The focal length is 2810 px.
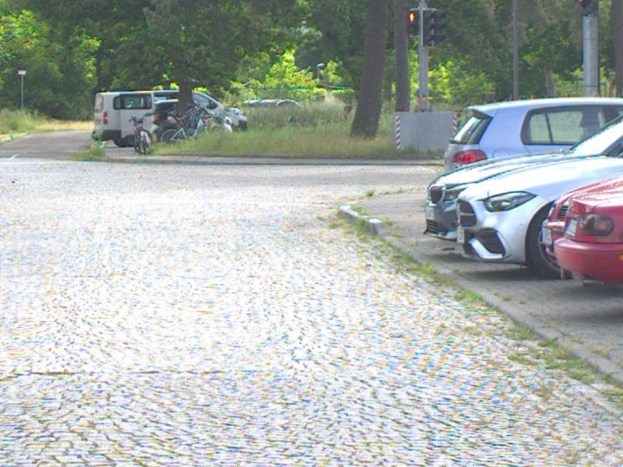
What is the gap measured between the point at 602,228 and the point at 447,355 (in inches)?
115

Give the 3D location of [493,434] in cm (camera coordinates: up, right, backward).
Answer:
(-92, 84, -1297)

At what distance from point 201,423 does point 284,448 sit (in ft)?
2.29

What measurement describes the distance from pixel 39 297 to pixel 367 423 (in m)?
8.21

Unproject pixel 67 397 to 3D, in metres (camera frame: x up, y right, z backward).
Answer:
(-0.81, -1.21, -13.91)

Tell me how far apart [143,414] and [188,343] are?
12.9 ft

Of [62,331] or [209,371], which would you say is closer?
[209,371]

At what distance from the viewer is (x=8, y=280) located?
907 inches

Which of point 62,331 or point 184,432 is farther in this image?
point 62,331

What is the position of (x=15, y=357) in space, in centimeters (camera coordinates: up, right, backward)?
(-71, -172, -1624)

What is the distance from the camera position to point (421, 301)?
2126 centimetres

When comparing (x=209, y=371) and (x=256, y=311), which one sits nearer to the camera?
(x=209, y=371)

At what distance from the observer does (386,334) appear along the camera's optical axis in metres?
17.9

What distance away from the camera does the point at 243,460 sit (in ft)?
38.5

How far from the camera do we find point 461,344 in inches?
687

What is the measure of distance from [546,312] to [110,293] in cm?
331

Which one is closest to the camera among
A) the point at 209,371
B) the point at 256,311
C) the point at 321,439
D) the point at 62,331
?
the point at 321,439

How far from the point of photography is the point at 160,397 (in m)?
13.9

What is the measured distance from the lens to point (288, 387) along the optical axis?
47.9 ft

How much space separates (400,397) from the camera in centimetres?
1428

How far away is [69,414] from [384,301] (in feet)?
27.0

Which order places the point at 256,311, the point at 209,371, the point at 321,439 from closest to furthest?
the point at 321,439 → the point at 209,371 → the point at 256,311

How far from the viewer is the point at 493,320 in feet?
65.2
